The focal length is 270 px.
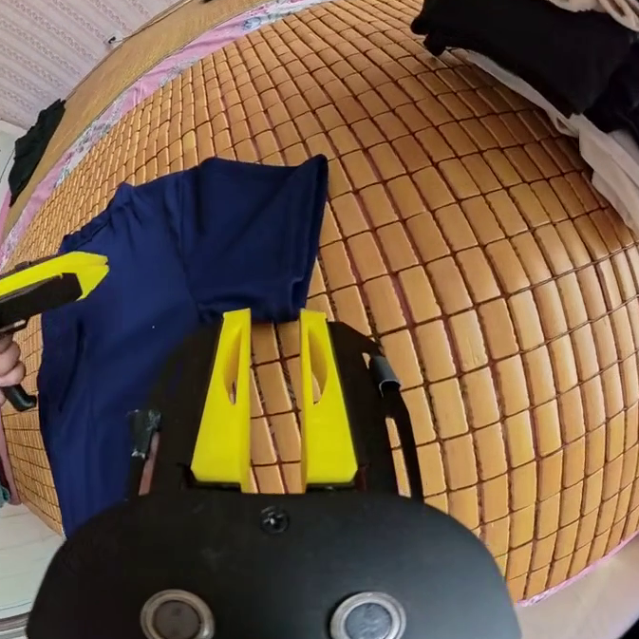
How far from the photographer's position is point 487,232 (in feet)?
0.591

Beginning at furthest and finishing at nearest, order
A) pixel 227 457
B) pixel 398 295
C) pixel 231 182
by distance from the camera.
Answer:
pixel 231 182, pixel 398 295, pixel 227 457

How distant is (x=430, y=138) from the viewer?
0.201m

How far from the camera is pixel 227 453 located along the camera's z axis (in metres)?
0.060

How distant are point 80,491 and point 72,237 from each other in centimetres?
42.2

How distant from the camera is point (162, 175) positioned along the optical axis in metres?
0.283

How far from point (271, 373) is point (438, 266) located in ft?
0.493

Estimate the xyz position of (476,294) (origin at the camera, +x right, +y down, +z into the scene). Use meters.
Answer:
(0.113, -0.017, 0.177)

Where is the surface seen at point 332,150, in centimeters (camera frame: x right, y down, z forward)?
(1.7, -15.7, 22.3)

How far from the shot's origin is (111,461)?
0.235 m

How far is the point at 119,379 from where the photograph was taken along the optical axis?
251 millimetres

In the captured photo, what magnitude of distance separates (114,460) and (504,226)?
461 mm

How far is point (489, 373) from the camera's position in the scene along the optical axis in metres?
0.167

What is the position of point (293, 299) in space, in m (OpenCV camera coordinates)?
(-0.020, -0.015, 0.206)

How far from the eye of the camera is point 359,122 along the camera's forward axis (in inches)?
8.69

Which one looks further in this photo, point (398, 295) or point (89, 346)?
point (89, 346)

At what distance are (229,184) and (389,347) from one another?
0.709ft

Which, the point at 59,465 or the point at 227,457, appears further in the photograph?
the point at 59,465

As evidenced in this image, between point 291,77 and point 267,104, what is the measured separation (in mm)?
58

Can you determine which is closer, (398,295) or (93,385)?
(398,295)

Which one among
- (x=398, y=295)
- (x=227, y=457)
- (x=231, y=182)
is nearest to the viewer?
(x=227, y=457)

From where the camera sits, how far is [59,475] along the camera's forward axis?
0.267m

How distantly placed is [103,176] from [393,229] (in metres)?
0.497
